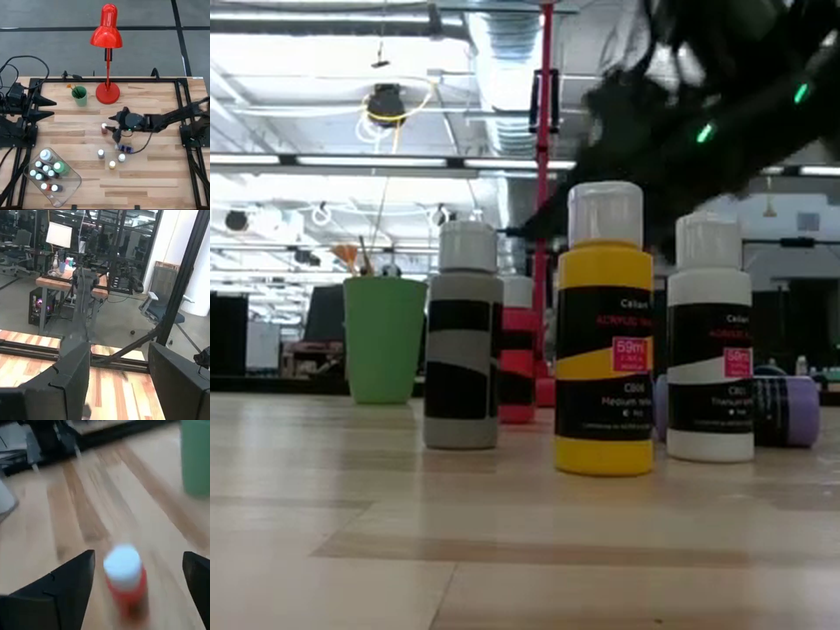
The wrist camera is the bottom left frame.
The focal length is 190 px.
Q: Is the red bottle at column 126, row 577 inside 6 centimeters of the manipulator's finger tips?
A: Yes.
